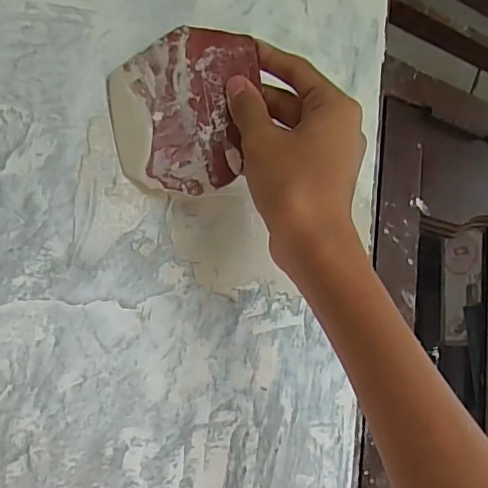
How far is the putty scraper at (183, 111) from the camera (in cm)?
31.0
